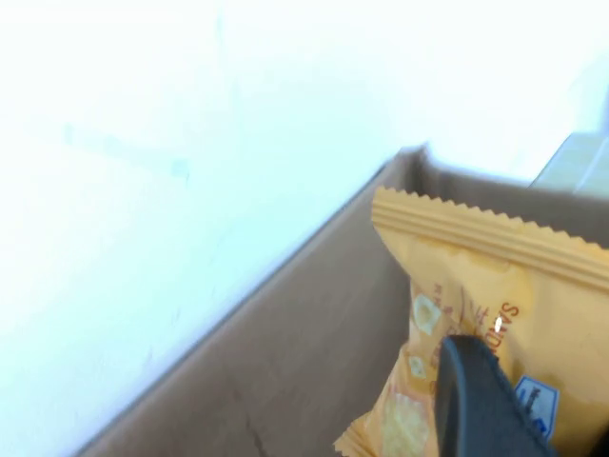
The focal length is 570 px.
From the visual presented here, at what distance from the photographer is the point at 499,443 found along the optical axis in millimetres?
75

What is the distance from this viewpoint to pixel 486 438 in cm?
7.6

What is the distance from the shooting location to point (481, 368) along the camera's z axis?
95 mm

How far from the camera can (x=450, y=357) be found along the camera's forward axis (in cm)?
10.6

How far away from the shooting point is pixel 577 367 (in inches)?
3.86

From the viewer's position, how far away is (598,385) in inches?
3.96

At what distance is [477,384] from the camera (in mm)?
91

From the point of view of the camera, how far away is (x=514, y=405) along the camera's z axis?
0.085 m

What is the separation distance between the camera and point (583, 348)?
0.097 m
